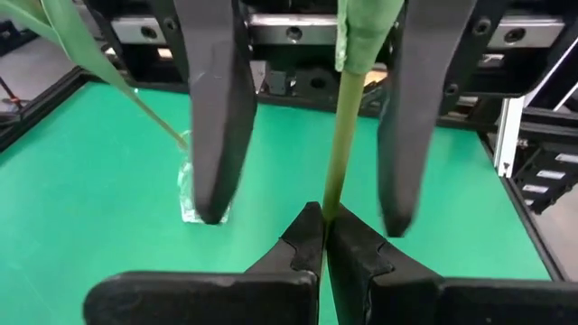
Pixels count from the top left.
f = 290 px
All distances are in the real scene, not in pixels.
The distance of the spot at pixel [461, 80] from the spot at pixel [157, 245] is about 33.2cm.
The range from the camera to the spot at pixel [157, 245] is 32.7cm.
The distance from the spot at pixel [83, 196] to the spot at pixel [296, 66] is 36.9cm.
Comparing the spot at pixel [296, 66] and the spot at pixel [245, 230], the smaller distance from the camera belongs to the spot at pixel [296, 66].
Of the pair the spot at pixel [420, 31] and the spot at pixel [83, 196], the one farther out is the spot at pixel [83, 196].
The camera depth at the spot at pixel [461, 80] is 9.6cm.
